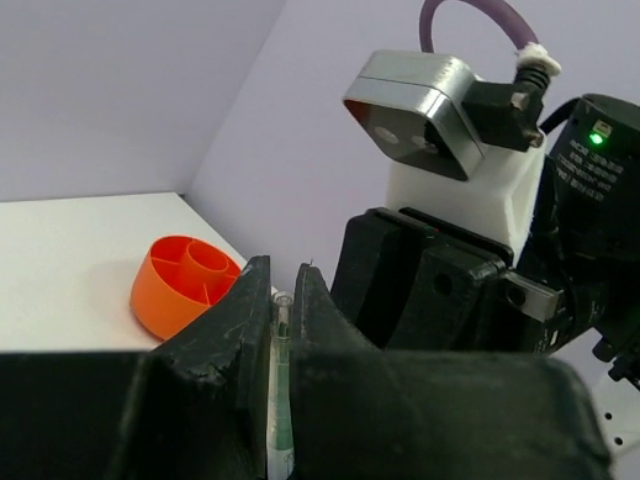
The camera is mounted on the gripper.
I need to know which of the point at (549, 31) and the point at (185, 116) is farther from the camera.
I think the point at (185, 116).
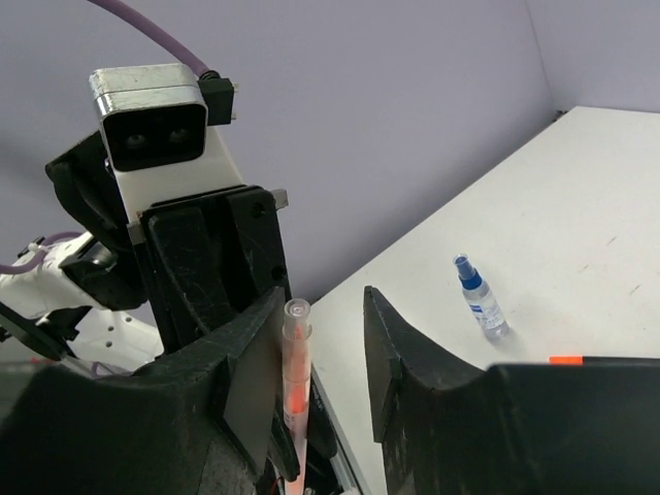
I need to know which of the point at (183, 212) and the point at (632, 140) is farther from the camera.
I think the point at (632, 140).
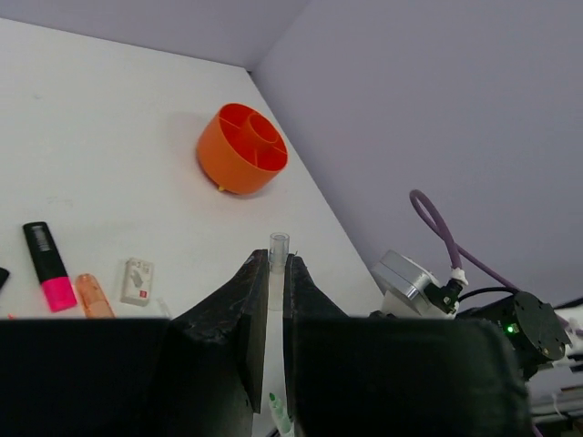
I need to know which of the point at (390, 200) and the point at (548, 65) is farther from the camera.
I think the point at (390, 200).
